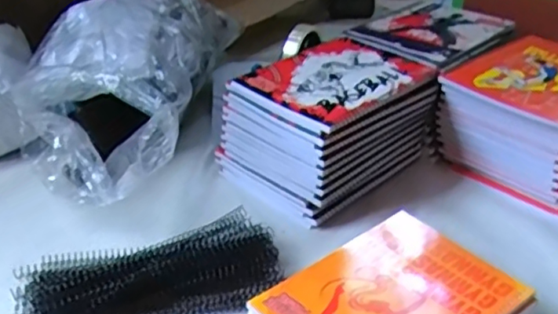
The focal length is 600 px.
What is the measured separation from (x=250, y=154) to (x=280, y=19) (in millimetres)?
490

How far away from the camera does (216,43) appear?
0.912 m

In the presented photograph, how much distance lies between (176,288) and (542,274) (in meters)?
0.347

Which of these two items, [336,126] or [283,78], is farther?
[283,78]

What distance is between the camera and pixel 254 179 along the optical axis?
2.232ft

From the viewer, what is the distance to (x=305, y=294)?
1.669ft

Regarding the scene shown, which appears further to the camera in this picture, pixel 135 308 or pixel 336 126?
pixel 336 126

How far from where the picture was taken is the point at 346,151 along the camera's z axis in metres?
0.628

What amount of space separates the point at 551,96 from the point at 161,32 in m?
0.433

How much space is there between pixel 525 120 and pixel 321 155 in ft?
0.729

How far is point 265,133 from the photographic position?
2.177 feet

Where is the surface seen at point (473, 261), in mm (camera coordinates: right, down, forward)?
(177, 95, 546)

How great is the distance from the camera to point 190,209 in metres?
0.705

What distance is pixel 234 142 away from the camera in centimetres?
69.7

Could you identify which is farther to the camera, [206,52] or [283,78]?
[206,52]

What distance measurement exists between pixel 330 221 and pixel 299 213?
34 millimetres

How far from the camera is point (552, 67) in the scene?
705 mm

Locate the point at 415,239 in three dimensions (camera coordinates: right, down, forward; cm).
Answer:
(13.0, 7.8, 57.2)

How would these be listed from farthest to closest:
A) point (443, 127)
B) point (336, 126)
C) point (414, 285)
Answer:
1. point (443, 127)
2. point (336, 126)
3. point (414, 285)

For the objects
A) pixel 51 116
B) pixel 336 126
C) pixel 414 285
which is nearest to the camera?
pixel 414 285

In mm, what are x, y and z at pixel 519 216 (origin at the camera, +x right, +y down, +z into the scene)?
(261, 65, 655)

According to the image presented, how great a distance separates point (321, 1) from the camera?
1165 millimetres

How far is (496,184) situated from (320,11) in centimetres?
59.0
